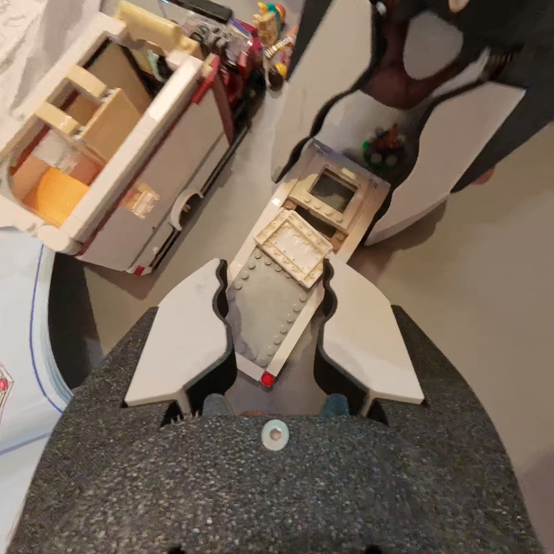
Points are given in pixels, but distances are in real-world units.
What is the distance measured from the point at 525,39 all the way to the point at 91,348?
10.20 inches

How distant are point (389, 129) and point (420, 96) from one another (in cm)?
3.3

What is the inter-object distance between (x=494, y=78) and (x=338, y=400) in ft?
0.43

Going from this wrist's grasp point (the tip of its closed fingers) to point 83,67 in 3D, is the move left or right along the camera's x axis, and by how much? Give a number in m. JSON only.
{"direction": "left", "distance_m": 0.102}

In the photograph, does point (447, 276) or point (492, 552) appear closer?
point (492, 552)

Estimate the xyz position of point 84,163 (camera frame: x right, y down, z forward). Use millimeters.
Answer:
(-116, -69, 140)

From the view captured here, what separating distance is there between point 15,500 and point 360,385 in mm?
221

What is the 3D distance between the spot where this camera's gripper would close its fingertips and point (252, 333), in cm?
4.9

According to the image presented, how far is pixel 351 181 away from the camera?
0.525 feet

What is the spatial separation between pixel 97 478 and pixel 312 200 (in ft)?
0.51

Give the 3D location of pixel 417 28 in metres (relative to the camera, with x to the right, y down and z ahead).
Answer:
(0.061, -0.108, 0.101)

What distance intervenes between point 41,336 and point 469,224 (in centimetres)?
27.4

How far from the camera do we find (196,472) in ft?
0.14

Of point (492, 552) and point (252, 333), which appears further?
point (252, 333)

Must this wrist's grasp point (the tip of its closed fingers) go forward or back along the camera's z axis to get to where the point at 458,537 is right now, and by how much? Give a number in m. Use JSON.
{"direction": "back", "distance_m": 0.107}

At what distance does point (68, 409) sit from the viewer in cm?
5.8

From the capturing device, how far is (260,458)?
4.6cm

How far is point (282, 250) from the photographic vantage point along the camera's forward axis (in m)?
0.15

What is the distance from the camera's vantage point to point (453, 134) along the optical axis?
101 millimetres

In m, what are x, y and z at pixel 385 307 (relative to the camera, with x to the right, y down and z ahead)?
(0.042, 0.012, 0.090)

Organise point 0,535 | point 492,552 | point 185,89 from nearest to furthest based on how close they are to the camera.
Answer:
point 492,552
point 185,89
point 0,535

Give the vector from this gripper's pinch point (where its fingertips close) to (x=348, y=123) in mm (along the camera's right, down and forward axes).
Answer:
(57, -112, 41)

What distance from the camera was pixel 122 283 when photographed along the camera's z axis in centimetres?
16.6

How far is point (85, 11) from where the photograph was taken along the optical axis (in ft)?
0.65

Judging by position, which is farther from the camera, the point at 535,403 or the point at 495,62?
the point at 535,403

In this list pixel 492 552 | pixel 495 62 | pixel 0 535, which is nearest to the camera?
pixel 492 552

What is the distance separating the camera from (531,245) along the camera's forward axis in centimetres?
16.5
